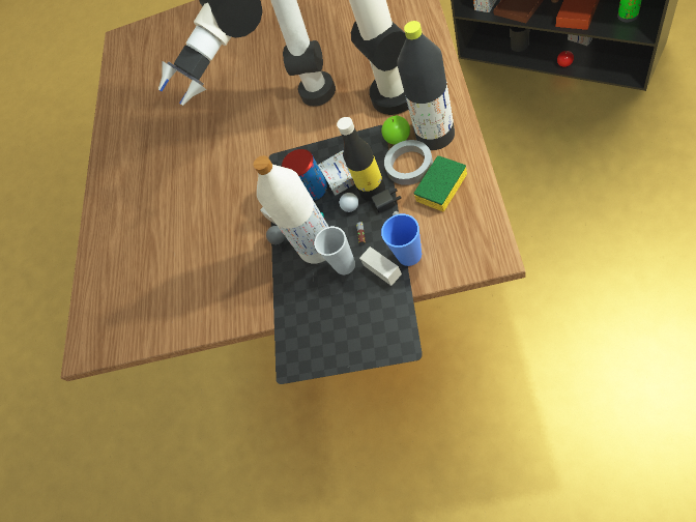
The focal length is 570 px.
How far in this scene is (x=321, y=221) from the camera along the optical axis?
3.782 ft

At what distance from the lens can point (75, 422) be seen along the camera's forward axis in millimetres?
2249

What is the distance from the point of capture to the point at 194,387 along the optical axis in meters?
2.17

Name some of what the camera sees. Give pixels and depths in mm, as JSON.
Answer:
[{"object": "bottle", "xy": [360, 161], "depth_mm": 1145}, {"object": "cup", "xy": [331, 243], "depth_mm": 1174}, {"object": "can", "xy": [307, 172], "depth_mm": 1221}]

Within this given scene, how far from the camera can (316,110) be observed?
56.74 inches

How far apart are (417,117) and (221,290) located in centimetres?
57.4

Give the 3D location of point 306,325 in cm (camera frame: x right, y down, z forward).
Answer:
(-8.7, 13.4, 117.2)

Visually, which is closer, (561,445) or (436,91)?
(436,91)

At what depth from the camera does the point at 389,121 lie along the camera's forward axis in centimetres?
127.9

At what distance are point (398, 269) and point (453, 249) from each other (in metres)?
0.12

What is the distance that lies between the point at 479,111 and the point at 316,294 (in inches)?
59.92

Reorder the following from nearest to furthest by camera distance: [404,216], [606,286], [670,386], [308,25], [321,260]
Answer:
[404,216] → [321,260] → [308,25] → [670,386] → [606,286]

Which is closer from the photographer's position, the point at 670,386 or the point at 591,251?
the point at 670,386

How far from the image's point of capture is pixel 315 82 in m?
1.40

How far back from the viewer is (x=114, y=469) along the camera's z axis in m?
2.11

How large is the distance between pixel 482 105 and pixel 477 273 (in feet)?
4.89

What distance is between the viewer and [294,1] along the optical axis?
1248 mm

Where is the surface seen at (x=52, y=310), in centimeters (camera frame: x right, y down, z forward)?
(-134.0, 22.2, 254.6)
